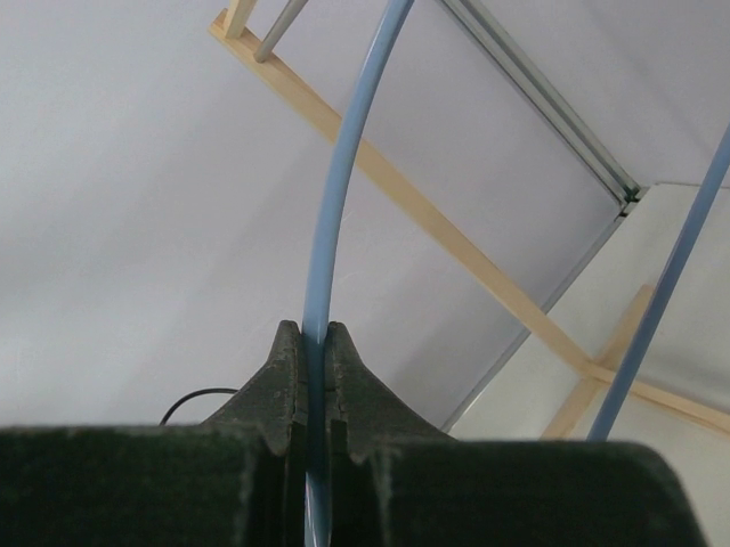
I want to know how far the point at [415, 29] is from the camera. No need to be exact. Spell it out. Sixty-nine centimetres
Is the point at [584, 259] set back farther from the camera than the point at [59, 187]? Yes
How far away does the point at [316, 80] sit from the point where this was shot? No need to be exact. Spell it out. Sixty-seven centimetres
